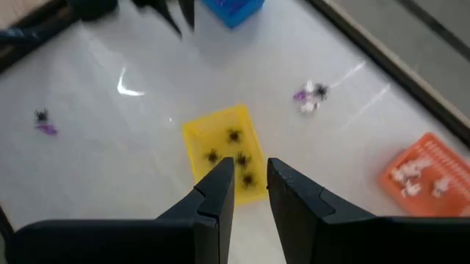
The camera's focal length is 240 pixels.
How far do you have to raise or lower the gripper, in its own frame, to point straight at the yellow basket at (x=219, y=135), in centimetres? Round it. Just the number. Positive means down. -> 11
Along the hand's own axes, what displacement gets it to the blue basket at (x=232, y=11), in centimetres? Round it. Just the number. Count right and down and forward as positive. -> -1, -11, 43
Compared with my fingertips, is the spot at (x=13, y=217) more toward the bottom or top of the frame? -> Bottom
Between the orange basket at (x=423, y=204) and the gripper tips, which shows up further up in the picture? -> The gripper tips
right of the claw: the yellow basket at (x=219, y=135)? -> No
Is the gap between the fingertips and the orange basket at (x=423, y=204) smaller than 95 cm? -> Yes
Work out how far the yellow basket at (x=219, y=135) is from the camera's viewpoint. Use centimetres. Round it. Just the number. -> 44
